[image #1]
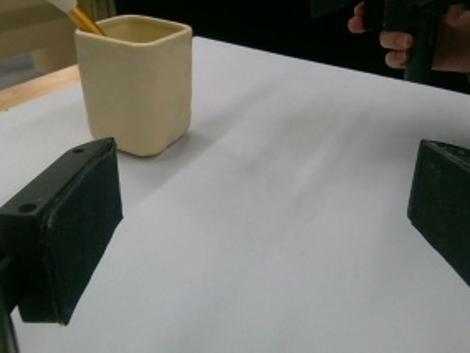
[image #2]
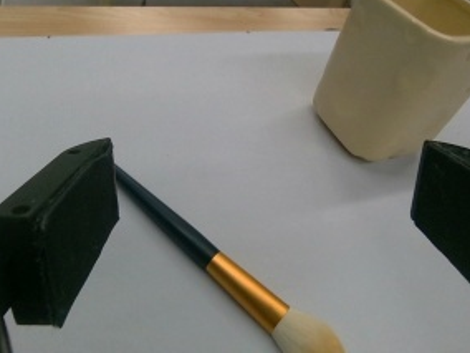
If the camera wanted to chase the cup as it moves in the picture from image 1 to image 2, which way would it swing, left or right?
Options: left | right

right

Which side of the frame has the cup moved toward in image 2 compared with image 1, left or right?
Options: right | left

right

